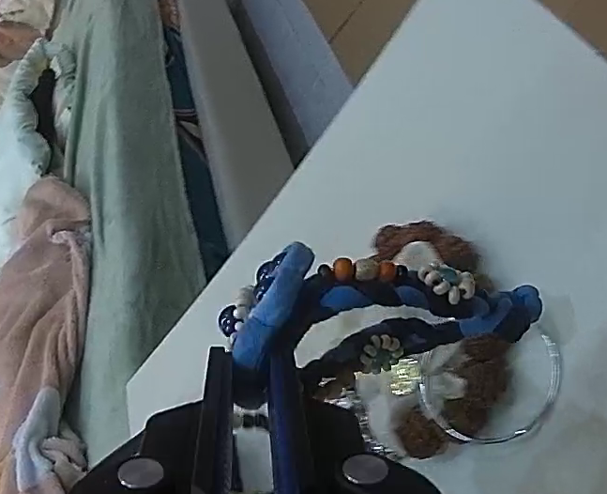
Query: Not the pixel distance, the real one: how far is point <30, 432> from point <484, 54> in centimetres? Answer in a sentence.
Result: The straight-line distance between point <30, 432> and point <484, 54> is 57.0 centimeters.
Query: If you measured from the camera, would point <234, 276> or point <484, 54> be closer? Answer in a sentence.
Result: Checking point <234, 276> against point <484, 54>, the one with less depth is point <484, 54>.
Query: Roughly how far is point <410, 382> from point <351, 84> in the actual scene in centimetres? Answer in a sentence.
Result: Measured point to point, point <410, 382> and point <351, 84> are 96.3 centimeters apart.
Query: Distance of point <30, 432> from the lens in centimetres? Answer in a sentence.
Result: From the viewpoint of this photo, point <30, 432> is 55.7 centimeters away.
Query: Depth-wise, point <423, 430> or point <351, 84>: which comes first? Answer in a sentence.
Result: Of point <423, 430> and point <351, 84>, the camera is closer to point <423, 430>.
